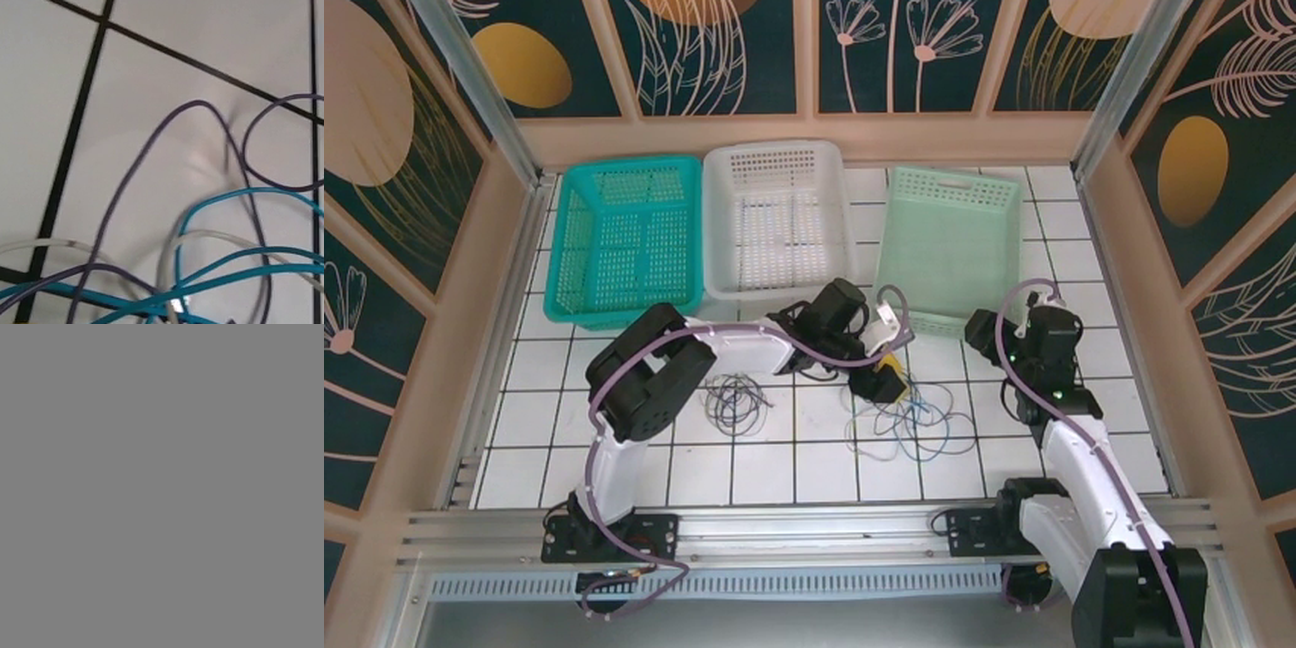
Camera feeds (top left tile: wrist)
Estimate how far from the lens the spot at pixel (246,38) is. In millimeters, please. 220 mm from the camera.
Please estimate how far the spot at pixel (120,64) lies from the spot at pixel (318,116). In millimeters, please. Looks like 94 mm.
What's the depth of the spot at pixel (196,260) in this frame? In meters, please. Close to 0.163 m.
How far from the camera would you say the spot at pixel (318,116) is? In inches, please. That's 8.7 in.
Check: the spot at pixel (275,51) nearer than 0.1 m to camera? no
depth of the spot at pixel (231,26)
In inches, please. The camera is 8.6 in from the spot at pixel (231,26).
